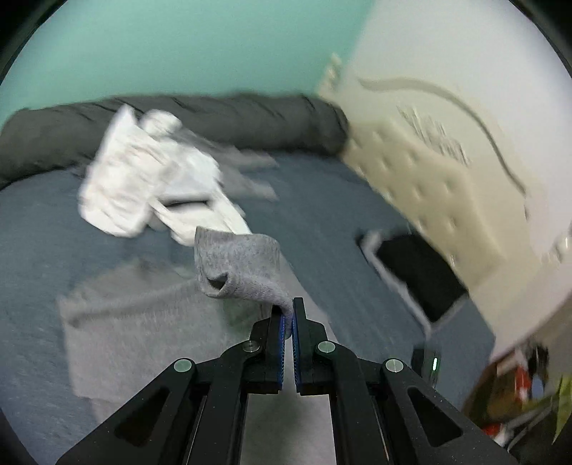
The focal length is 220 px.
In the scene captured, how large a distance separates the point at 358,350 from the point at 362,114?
38.61 inches

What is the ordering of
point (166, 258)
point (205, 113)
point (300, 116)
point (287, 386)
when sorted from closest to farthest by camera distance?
point (287, 386), point (166, 258), point (205, 113), point (300, 116)

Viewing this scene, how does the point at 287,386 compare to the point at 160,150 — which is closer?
the point at 287,386

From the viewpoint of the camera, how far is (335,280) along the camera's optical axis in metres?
0.537

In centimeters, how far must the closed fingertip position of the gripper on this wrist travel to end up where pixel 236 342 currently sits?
26.5

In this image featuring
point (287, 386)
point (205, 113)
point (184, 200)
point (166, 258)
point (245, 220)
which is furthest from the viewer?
point (205, 113)

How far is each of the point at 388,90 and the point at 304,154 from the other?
0.519m

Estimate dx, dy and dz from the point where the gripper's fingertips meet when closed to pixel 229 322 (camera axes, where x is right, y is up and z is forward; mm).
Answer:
(-99, -103, 235)

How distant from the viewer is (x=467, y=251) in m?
0.609

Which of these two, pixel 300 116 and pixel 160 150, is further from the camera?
pixel 300 116

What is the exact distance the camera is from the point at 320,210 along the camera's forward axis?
0.736 meters

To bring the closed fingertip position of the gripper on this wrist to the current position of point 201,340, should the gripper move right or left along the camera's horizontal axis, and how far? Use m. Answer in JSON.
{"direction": "left", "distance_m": 0.139}

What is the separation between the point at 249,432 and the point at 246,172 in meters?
0.771

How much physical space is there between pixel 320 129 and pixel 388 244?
62.3 centimetres

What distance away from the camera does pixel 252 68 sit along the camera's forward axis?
81.7cm

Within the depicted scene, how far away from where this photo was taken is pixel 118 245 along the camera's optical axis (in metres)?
0.394

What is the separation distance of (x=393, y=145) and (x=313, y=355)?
95.9 cm

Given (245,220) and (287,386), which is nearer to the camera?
(287,386)

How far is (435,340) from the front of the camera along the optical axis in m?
0.465

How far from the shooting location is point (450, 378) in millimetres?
383

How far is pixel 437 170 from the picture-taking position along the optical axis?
65.8 cm

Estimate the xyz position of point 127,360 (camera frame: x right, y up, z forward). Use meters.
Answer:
(-0.250, -0.183, 0.247)

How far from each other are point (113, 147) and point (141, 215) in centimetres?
21.9

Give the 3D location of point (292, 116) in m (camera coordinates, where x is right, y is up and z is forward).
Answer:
(0.033, 0.558, 0.855)

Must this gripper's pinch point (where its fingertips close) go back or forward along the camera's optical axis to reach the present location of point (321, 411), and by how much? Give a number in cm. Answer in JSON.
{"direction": "forward", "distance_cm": 16.7}

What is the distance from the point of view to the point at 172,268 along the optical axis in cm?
40.9

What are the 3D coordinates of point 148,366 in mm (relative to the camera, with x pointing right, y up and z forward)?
(-214, -192, 259)
